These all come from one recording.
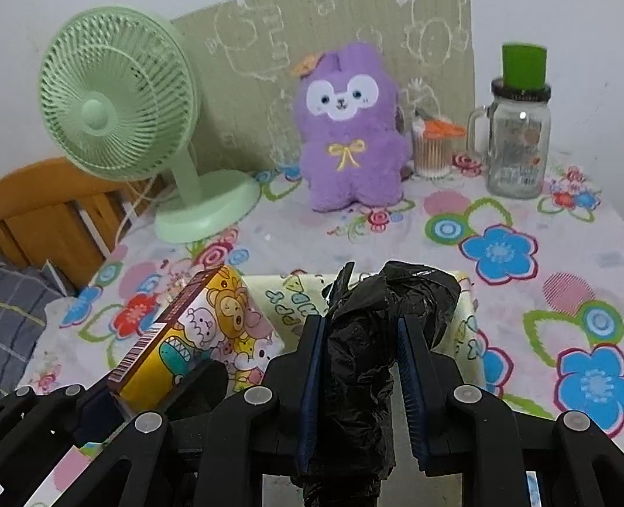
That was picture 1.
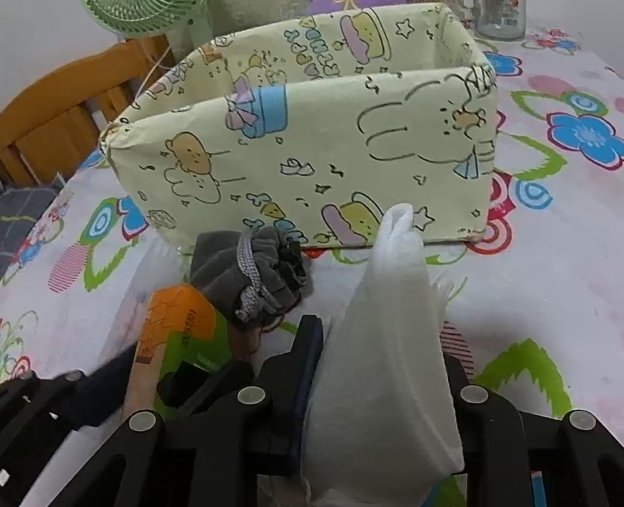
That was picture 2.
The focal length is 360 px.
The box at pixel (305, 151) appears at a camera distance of 14.9 centimetres.
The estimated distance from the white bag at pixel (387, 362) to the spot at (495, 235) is 15.0 centimetres.
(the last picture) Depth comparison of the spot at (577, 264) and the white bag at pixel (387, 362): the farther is the spot at (577, 264).
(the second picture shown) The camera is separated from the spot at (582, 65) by 29.7 centimetres.
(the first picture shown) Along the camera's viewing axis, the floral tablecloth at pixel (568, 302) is 26.0 centimetres out.
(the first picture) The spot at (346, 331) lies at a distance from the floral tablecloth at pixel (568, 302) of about 26.4 centimetres.
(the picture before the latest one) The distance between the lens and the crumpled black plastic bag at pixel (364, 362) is 10.6 centimetres.
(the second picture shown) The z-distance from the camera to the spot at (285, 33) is 23.9 centimetres.
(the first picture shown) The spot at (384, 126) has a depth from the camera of 40.8 centimetres.
